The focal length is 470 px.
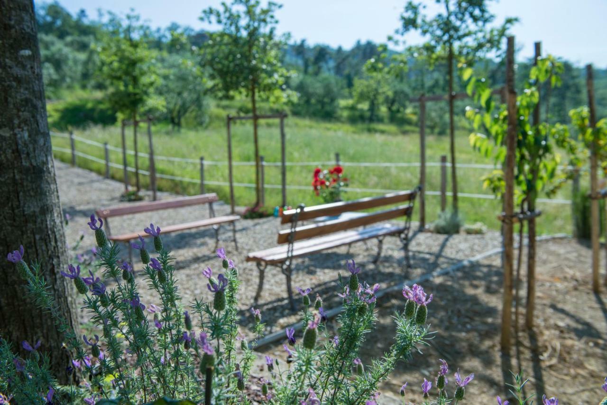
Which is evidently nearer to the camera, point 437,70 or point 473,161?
point 473,161

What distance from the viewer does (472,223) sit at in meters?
8.79

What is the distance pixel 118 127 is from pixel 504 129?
2465cm

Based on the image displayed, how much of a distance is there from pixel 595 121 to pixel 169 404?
5179 millimetres

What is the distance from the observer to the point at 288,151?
19.1 meters

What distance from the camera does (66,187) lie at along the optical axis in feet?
43.3

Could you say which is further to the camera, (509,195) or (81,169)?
(81,169)

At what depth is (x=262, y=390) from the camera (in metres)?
1.41

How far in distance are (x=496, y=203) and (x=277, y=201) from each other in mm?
5300

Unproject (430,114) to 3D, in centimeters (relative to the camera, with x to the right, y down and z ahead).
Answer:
(1034, -721, 3856)

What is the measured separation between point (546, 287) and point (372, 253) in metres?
2.09

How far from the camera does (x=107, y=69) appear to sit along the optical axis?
11969 mm

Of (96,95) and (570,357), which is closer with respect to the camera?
(570,357)

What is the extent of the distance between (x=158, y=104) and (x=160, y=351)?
39.2 ft

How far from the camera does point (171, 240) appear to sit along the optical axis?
703cm

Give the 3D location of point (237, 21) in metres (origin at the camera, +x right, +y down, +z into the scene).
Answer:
(-1.24, -3.42, 8.95)

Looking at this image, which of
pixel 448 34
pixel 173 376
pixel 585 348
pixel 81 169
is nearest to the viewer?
pixel 173 376

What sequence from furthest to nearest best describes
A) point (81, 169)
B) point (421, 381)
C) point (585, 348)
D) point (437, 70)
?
point (437, 70) > point (81, 169) > point (585, 348) > point (421, 381)

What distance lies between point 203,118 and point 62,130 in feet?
27.7

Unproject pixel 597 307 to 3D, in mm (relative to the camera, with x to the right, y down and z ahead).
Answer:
(2862, 1023, 4609)

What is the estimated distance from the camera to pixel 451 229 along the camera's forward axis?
742 cm

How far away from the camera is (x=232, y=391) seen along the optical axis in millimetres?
1405

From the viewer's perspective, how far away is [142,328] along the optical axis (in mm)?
1359
